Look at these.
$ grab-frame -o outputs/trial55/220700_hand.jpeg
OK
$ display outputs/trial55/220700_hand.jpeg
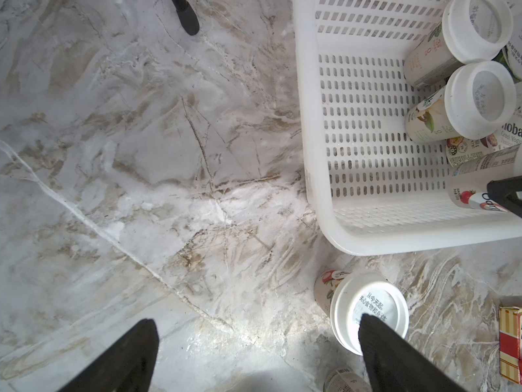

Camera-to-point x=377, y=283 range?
19.2 cm

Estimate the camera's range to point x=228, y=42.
26.0 cm

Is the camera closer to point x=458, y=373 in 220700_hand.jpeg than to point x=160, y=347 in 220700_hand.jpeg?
no

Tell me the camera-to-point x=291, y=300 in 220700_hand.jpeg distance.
25.5 cm

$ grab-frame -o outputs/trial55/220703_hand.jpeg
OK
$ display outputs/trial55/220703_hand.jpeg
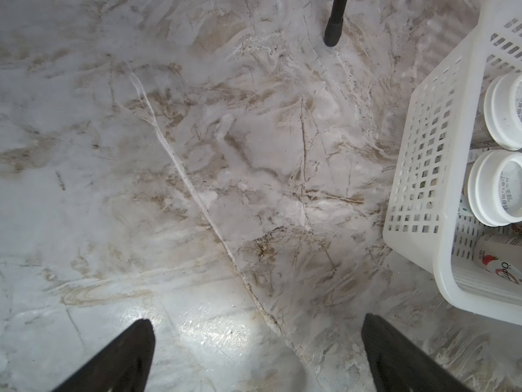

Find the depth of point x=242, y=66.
24.0 cm

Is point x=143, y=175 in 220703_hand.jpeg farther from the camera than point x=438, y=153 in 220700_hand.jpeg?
no

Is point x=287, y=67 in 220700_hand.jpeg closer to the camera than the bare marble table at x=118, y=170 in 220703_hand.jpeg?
no

